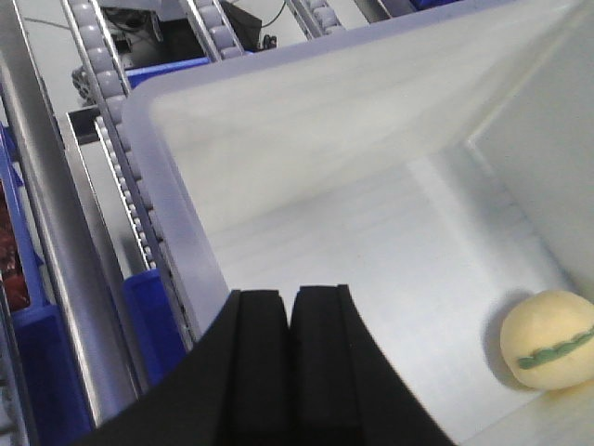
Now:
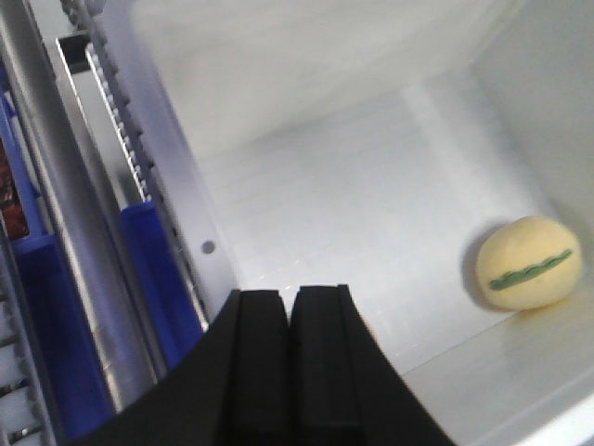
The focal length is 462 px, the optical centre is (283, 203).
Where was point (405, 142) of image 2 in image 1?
[415, 214]
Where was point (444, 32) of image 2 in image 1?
[450, 109]
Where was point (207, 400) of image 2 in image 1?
on the gripper
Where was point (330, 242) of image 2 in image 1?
hidden
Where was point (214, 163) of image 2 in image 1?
[225, 236]
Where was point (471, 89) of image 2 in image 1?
[478, 162]
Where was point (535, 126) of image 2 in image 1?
[546, 198]
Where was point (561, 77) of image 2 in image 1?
[568, 150]
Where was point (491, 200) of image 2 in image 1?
[507, 273]
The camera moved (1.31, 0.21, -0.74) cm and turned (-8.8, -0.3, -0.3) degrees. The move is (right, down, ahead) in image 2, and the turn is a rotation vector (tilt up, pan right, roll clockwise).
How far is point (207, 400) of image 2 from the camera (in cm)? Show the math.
In image 1: it moves with the camera, so can't triangulate
Estimated depth ≈ 7.2 cm
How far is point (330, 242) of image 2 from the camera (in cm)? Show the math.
In image 1: hidden, so can't triangulate
Estimated depth ≈ 43.7 cm
